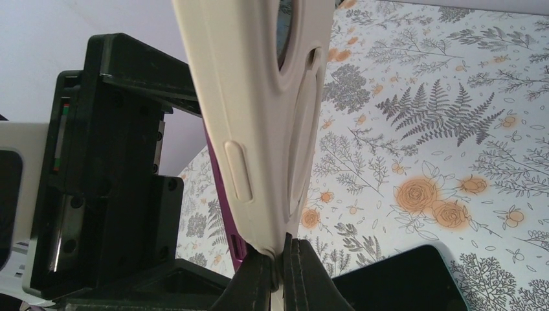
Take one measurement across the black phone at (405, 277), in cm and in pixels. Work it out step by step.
Physical span ≈ 11.8 cm
Edges: (336, 277), (452, 277)
Span in pixels = 452 - 336 = 116 px
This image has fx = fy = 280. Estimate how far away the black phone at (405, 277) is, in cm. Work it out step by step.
Depth = focal length · physical span / span in pixels = 280 · 11.8 / 116 = 28.5 cm
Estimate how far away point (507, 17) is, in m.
0.36
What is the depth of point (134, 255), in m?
0.15
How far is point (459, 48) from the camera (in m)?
0.38
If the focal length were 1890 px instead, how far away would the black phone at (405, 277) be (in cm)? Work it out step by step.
Depth = focal length · physical span / span in pixels = 1890 · 11.8 / 116 = 192.3 cm
